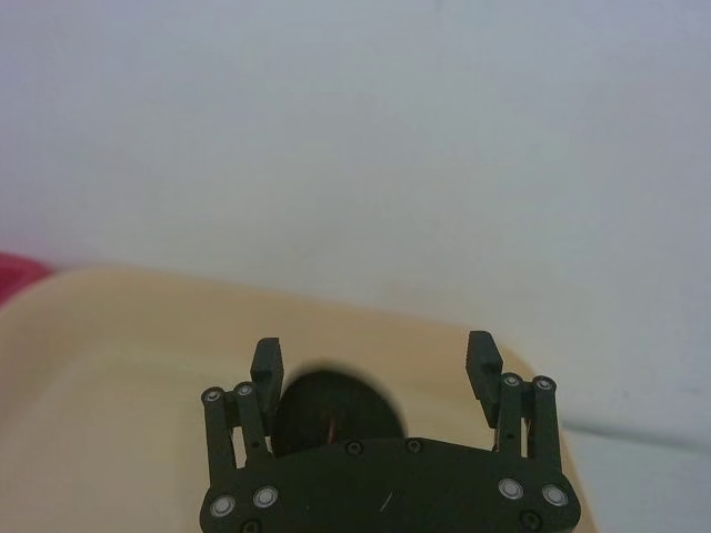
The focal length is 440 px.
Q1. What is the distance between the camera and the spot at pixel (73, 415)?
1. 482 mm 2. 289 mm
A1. 2.

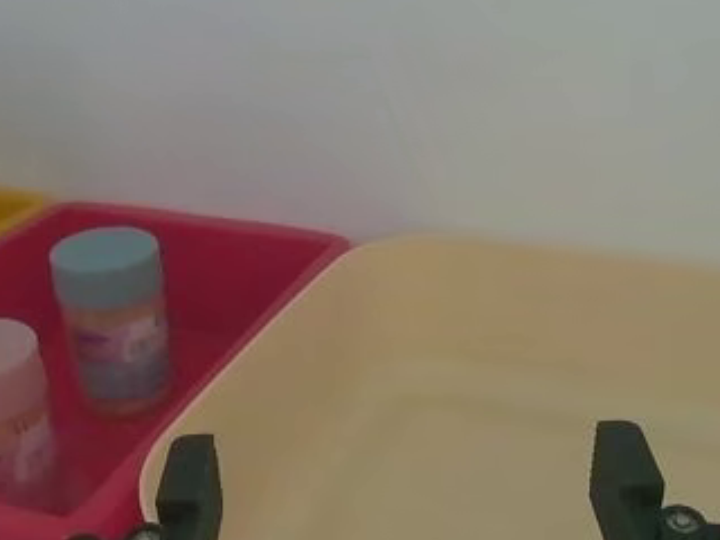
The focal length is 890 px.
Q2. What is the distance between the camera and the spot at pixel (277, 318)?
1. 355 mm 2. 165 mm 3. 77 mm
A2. 1.

